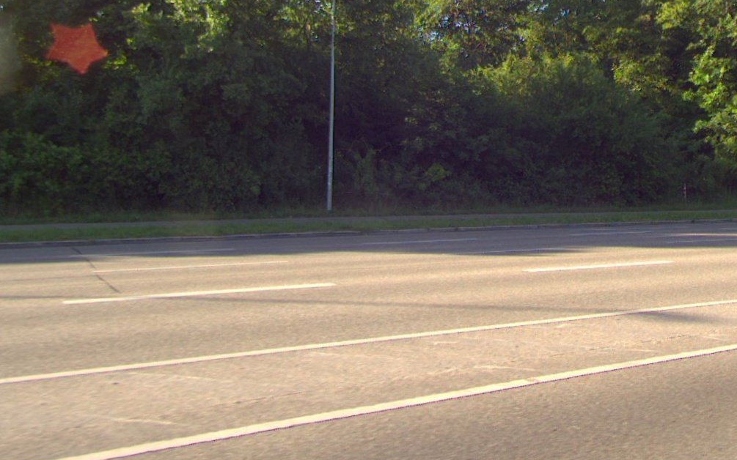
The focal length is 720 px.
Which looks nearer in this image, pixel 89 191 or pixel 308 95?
pixel 89 191

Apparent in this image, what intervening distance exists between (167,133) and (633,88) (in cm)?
2156

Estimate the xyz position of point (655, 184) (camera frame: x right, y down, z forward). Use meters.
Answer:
(13.72, -2.07, 33.34)

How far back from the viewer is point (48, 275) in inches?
385

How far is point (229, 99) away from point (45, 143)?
230 inches

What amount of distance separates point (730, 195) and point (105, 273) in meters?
31.7

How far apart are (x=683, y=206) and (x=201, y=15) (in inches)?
743

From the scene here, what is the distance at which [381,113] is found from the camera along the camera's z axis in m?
28.8

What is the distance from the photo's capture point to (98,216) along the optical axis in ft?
70.9

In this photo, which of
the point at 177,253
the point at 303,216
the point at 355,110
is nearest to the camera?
the point at 177,253

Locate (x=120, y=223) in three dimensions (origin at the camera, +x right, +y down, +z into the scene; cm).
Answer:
(-615, -22, 1889)

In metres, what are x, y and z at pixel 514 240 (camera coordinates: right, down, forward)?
(3.06, 0.21, 14.96)

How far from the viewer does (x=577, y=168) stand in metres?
30.5

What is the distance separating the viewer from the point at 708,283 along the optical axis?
8830 millimetres

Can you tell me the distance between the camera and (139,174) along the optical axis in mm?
23858

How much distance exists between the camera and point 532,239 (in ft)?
49.8

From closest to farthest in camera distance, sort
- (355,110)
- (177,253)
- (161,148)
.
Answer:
(177,253) → (161,148) → (355,110)

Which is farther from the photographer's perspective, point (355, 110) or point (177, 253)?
point (355, 110)

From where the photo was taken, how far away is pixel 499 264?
10.4 m

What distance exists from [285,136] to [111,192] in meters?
5.87

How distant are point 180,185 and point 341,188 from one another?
565cm

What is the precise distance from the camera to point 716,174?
3543 centimetres

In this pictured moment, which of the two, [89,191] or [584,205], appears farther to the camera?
[584,205]
